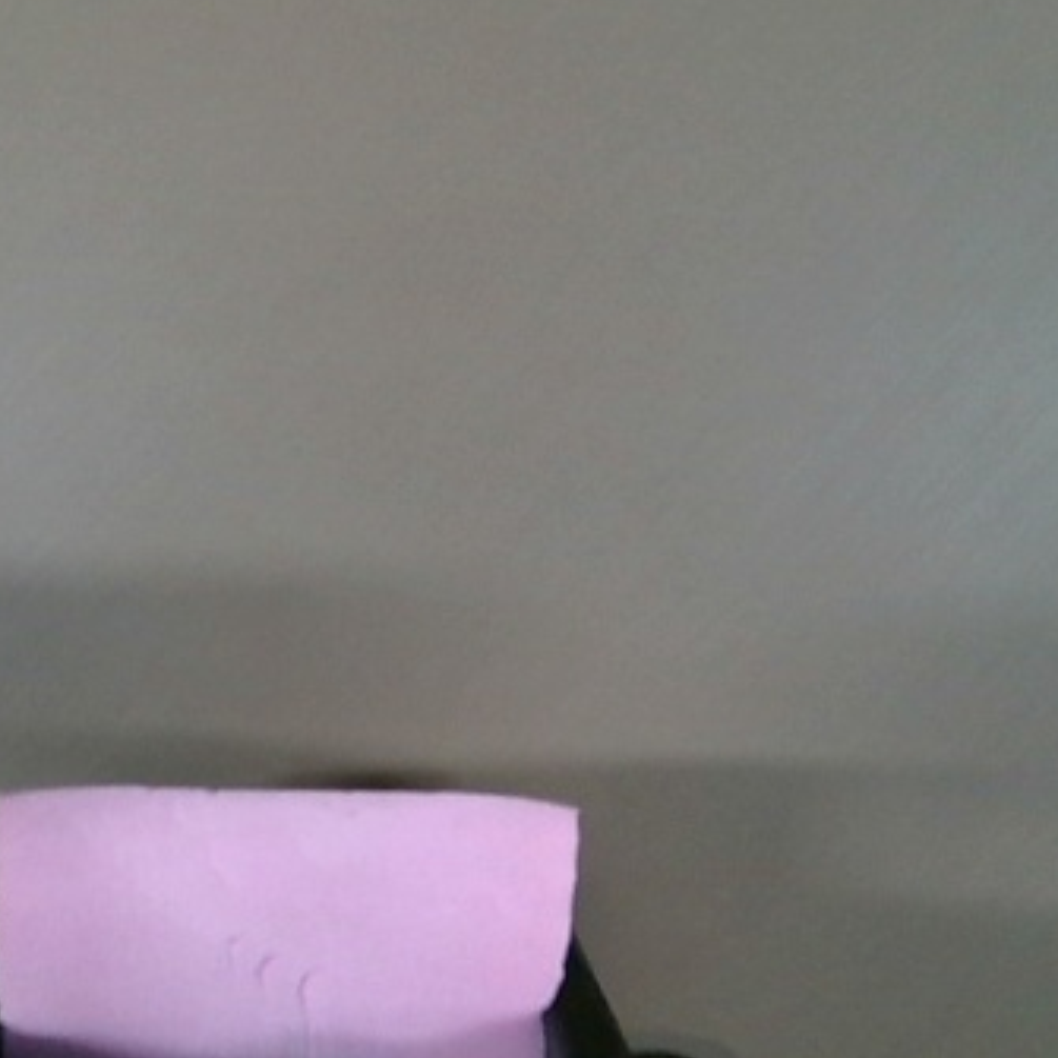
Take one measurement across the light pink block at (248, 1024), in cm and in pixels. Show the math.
True span ≈ 5.7 cm
Endpoints: (4, 1024), (538, 1024)
Span in the image = 538 - 4 = 534 px
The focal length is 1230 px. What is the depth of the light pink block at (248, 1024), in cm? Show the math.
Depth = focal length · true span / span in the image = 1230 · 5.7 / 534 = 13.1 cm
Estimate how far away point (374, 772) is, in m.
0.22
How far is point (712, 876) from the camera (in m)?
0.21
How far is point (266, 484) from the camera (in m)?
0.23
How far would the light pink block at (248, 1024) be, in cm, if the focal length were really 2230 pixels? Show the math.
Depth = focal length · true span / span in the image = 2230 · 5.7 / 534 = 23.8 cm
